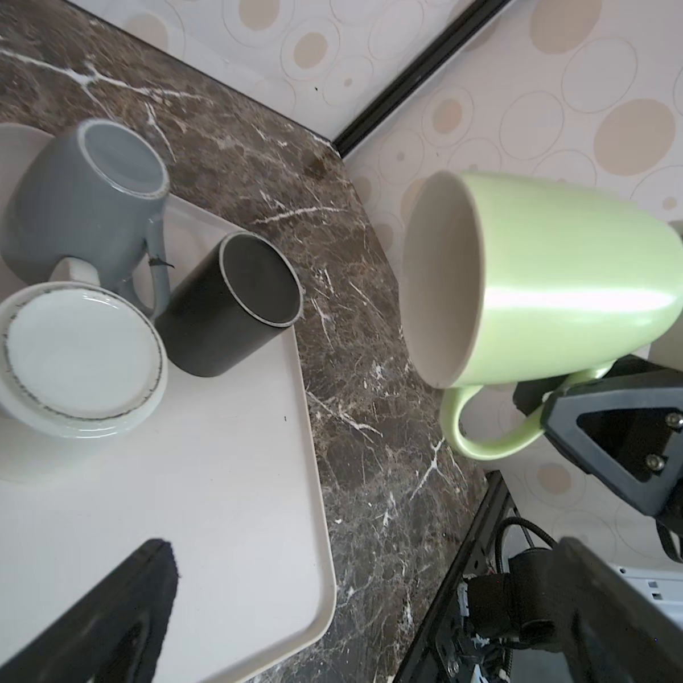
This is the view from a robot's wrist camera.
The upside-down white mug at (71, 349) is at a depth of 18.9 cm.
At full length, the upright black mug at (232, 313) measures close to 12.2 cm.
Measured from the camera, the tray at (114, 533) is 24.2 cm away.
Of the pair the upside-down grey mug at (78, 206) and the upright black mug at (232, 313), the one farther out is the upright black mug.
